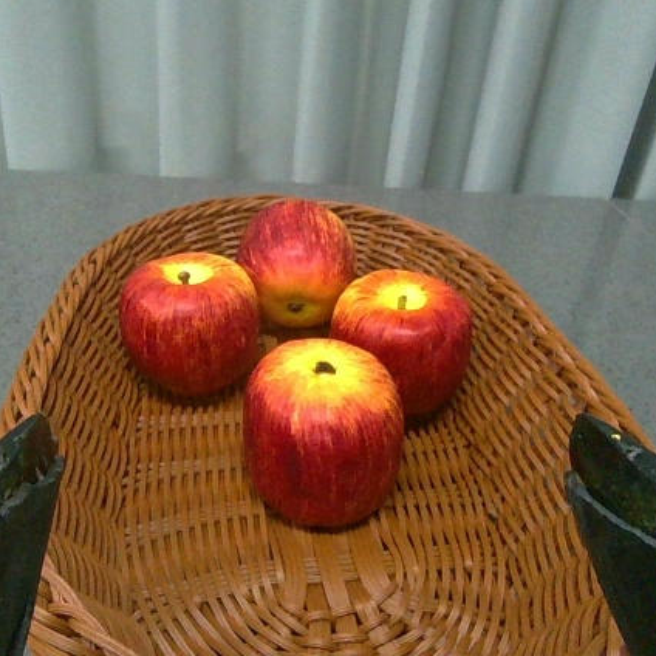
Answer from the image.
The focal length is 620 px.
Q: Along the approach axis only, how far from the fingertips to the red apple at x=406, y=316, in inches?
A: Estimated 6.4 in.
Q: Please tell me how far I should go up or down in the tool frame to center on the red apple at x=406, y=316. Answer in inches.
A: The TCP, moving up or down in gripper coordinates to center on the red apple at x=406, y=316, needs to go 3.2 in down.
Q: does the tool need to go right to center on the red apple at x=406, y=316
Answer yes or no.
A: Yes.
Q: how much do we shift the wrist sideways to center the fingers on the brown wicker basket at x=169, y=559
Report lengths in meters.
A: For the brown wicker basket at x=169, y=559: 0.039 m to the left.
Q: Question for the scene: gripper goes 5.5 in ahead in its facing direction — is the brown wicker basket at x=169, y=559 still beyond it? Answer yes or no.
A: No.
